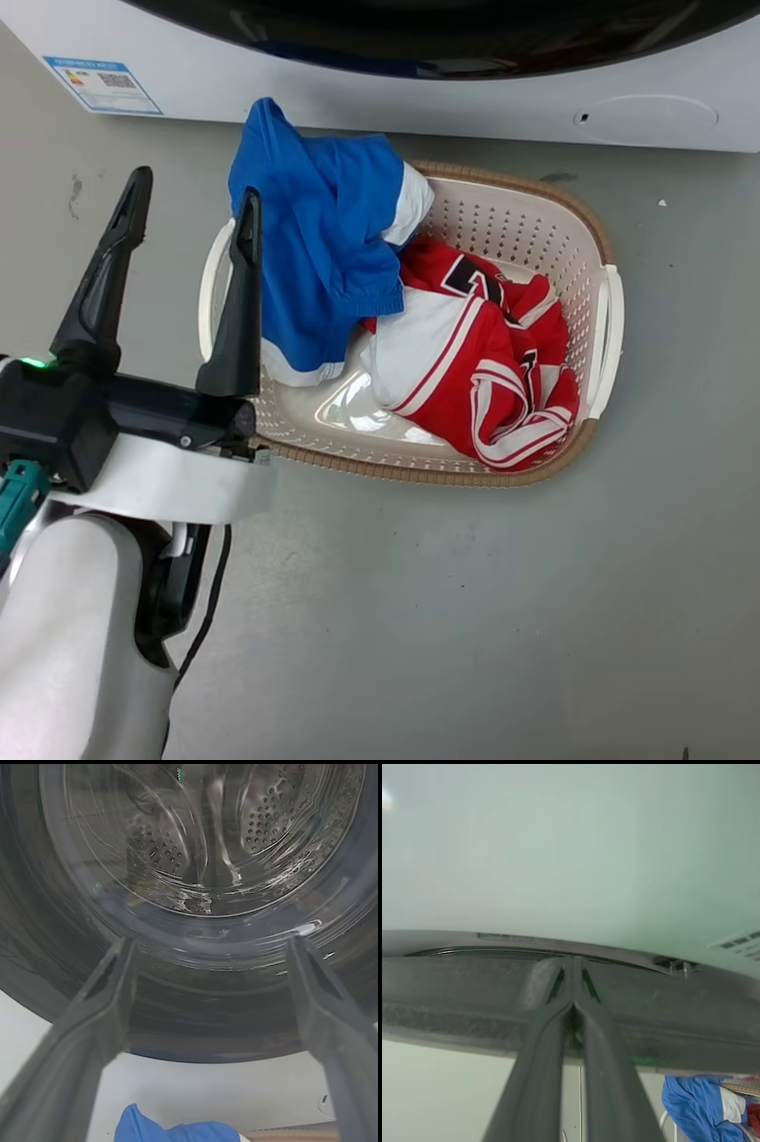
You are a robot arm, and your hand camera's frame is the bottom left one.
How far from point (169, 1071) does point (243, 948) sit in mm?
176

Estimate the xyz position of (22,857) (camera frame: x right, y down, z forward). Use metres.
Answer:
(-0.128, -0.074, 0.296)

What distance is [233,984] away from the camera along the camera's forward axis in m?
0.369

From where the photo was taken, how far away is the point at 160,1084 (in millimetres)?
464

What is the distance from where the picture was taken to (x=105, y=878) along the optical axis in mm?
344

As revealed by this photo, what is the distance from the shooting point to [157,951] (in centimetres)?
36.5

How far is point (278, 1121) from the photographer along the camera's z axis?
53.3 cm

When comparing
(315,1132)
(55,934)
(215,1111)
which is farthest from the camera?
(215,1111)

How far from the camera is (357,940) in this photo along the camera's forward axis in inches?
13.68

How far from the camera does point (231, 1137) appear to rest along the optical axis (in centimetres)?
39.7

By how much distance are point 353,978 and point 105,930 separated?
238 millimetres

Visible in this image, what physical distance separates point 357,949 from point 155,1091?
0.288 m

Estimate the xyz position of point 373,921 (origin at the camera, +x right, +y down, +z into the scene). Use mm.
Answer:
(172, -29, 338)

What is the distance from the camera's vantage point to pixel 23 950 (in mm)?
316

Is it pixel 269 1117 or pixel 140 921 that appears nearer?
pixel 140 921

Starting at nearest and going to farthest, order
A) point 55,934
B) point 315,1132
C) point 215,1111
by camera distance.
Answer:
point 55,934 < point 315,1132 < point 215,1111

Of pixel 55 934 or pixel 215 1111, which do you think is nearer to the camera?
pixel 55 934

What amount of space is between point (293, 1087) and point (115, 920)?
12.52 inches

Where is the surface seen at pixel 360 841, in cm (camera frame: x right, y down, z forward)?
(16.5, -10.7, 34.5)

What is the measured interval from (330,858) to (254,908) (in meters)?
0.093

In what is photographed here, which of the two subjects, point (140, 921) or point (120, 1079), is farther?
point (120, 1079)

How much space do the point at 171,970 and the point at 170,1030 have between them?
0.195 ft

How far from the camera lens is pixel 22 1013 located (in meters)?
0.391
